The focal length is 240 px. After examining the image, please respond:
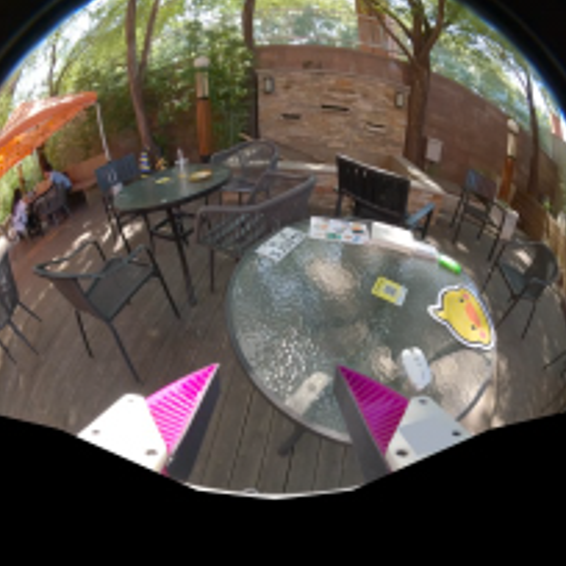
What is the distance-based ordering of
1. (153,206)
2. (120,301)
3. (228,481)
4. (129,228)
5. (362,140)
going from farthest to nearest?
1. (362,140)
2. (129,228)
3. (153,206)
4. (120,301)
5. (228,481)

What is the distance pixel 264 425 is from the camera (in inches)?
37.88

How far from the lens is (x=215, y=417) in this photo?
0.97 metres

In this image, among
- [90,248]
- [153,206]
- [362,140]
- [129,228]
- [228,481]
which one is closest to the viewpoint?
[228,481]

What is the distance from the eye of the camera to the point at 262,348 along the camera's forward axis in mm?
461

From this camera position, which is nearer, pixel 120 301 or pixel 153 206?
pixel 120 301

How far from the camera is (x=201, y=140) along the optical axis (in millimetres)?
3002

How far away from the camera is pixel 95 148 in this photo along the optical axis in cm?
330.0

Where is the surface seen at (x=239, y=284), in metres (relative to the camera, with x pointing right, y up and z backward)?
(-0.106, -0.003, -0.596)

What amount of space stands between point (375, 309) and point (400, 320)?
0.07 m

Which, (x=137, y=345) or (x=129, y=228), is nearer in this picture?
(x=137, y=345)

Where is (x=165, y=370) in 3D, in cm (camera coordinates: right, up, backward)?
(-62.7, -47.2, -113.1)

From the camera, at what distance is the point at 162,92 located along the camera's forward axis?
2675 millimetres

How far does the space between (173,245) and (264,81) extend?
326.8cm

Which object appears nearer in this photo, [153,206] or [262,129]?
[153,206]

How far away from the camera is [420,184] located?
2.29 meters

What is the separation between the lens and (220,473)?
2.507ft

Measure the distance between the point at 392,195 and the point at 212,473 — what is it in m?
1.59

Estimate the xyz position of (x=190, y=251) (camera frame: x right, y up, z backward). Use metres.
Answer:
(-0.785, 0.270, -1.940)

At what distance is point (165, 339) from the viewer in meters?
1.28

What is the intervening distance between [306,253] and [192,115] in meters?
3.86

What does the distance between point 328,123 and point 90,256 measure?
4.00 meters

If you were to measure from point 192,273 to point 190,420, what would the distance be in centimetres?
176.7
